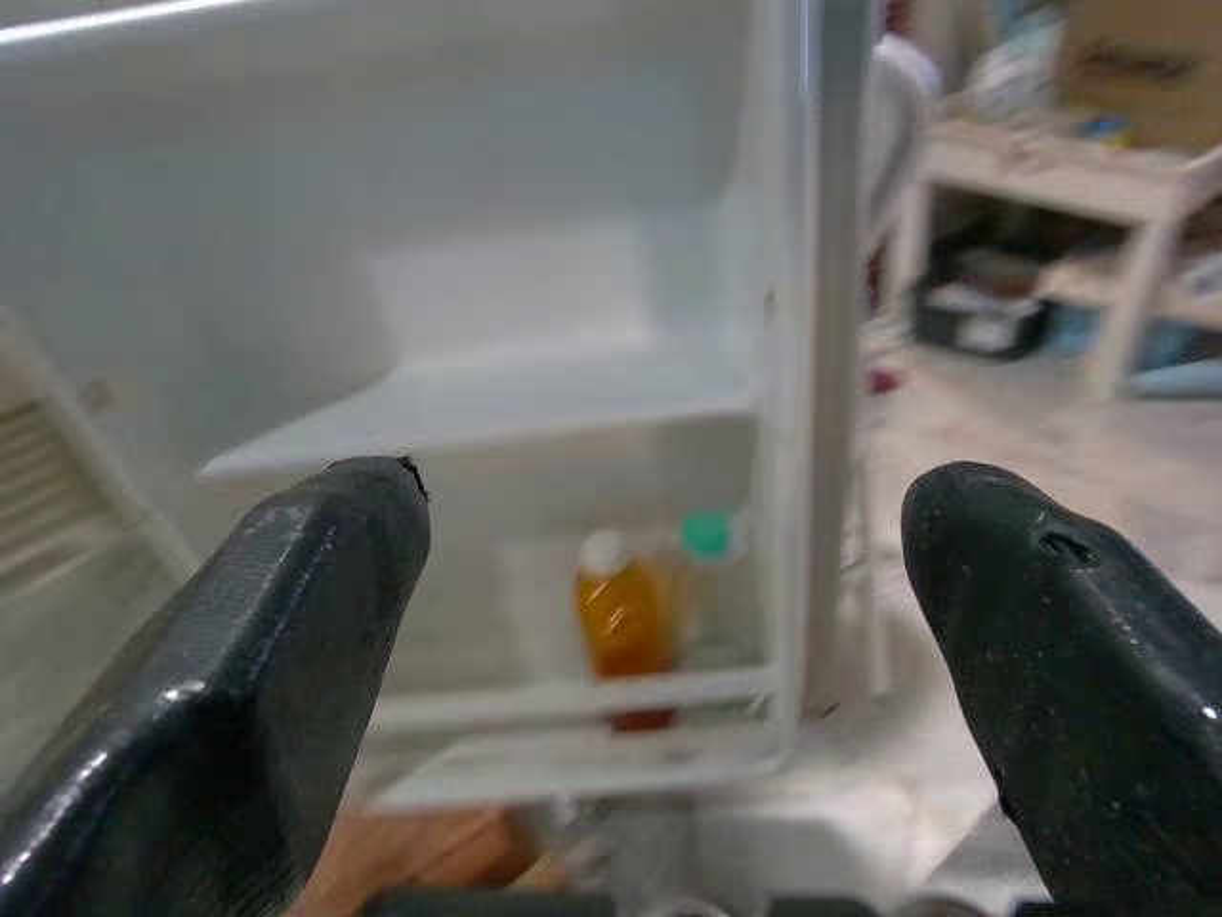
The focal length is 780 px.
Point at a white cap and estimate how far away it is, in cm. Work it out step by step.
Pixel: (604, 553)
Edge pixels: (581, 554), (629, 554)
Apparent span = 629 - 581 = 48 px
Real span: about 3.4 cm
Distance from the camera = focal length * real span / apparent span = 780 * 3.4 / 48 = 55.2 cm
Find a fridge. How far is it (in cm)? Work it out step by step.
Pixel: (527, 247)
Edge pixels: (48, 404), (856, 404)
Apparent span = 856 - 48 = 808 px
Real span: about 37.9 cm
Distance from the camera = focal length * real span / apparent span = 780 * 37.9 / 808 = 36.6 cm
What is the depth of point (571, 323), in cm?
42.8
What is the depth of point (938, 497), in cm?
9.3
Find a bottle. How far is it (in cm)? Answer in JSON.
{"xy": [621, 612], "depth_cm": 52.1}
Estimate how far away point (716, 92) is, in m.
0.35
